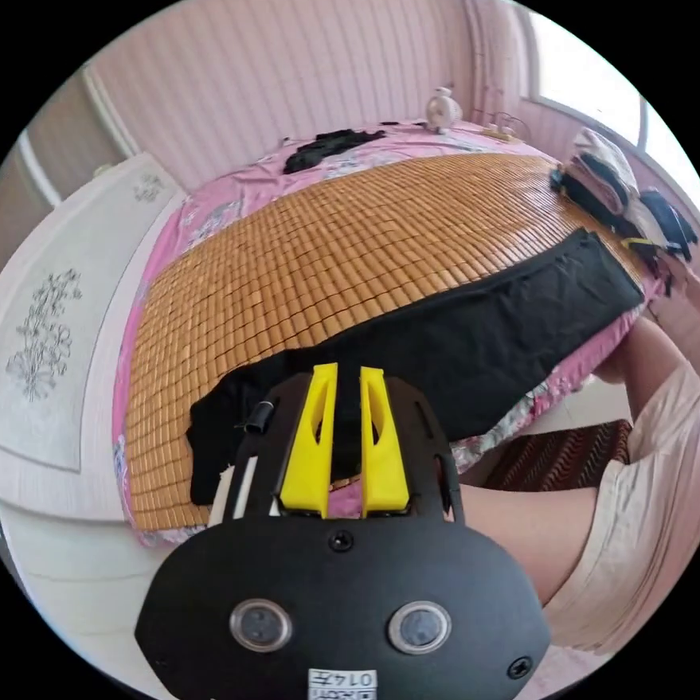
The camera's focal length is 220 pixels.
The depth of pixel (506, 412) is 0.30 meters.
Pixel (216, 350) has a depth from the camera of 0.48 meters.
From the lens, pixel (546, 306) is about 0.36 meters away.
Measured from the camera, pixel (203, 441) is 0.38 meters away.
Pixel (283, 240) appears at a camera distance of 0.63 meters.
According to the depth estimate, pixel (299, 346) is 0.43 meters from the camera.
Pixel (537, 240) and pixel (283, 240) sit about 0.75 meters from each other.
